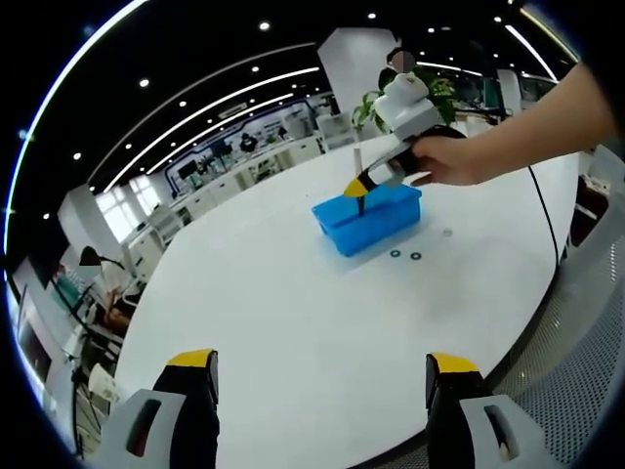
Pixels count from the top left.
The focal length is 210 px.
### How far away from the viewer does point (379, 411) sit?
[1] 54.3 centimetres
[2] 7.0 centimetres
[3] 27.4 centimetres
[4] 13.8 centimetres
4

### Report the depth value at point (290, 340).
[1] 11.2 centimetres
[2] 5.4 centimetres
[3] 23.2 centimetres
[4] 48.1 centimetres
3

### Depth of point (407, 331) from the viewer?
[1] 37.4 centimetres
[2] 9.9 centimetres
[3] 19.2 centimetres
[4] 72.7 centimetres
3

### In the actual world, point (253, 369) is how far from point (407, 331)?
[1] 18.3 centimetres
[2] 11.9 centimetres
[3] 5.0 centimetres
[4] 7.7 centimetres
1

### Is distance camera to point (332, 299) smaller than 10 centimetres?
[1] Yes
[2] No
2

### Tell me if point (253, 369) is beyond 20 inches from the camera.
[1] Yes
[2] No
2

